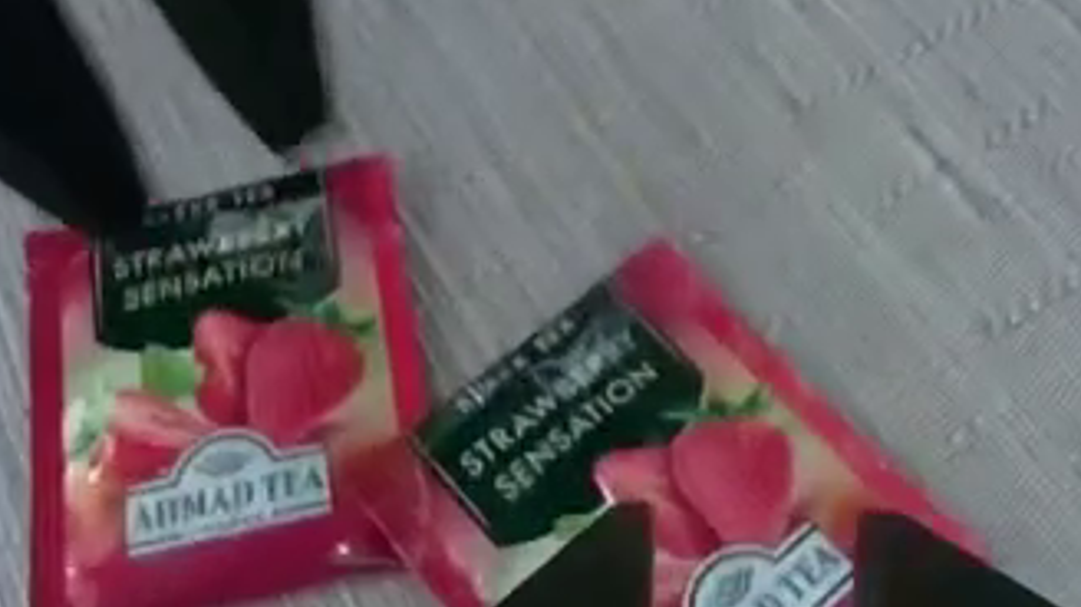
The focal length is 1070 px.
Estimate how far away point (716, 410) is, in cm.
17.1
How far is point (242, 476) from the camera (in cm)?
17.0
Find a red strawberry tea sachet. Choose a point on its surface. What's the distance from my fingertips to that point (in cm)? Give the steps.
Where the fingertips would meet: at (777, 568), depth ≈ 11.0 cm
Red strawberry tea sachet: at (225, 341), depth ≈ 17.9 cm
Forward = object depth - fingertip depth = 17.9 - 11.0 = 6.9 cm
Right of the fingertips ≈ -8.6 cm
Down from the fingertips ≈ -2.6 cm
Total distance = √(forward² + right² + down²) = √(6.9² + (-8.6)² + (-2.6)²) = 11.3 cm
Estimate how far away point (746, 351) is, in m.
0.175
